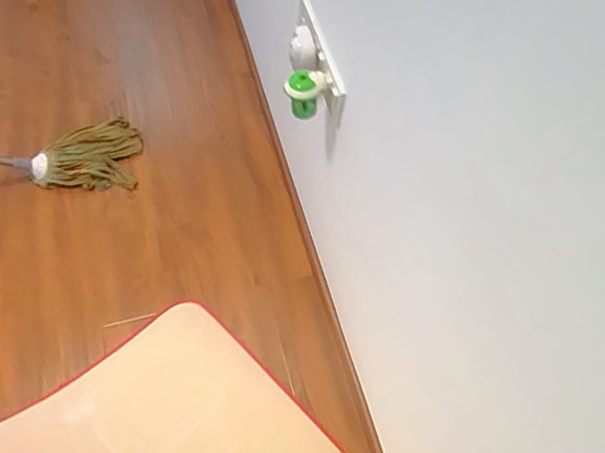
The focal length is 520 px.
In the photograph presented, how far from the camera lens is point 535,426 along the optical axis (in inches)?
47.27

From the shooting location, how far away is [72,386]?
121.0 cm

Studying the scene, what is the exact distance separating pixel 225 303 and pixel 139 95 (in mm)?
712

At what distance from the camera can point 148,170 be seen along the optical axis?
150.9 centimetres

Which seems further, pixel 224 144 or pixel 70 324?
pixel 224 144

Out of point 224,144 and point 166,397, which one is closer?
point 166,397

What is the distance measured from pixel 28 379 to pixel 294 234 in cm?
77.5

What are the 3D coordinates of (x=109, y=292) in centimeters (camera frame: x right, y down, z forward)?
(-51.9, 17.6, 139.3)

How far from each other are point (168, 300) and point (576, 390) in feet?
3.330

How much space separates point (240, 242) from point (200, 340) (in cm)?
30.2

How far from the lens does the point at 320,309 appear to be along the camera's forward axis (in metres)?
1.408

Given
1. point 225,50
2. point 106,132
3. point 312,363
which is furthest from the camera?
point 225,50

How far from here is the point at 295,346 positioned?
137.0cm

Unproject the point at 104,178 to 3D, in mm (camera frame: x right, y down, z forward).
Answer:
(-565, -138, 1478)

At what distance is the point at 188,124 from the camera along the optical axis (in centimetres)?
156.9

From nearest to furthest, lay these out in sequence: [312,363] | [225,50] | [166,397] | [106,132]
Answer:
[166,397]
[312,363]
[106,132]
[225,50]

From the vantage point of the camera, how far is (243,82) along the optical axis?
1.686 m

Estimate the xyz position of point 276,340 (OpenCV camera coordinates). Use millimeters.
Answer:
(-68, 303, 1377)

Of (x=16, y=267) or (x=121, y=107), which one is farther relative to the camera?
(x=121, y=107)

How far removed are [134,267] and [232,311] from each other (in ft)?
0.968

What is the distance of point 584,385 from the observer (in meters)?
1.160

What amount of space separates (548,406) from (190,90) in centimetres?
132.1

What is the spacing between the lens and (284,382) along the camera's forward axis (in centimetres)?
132.1
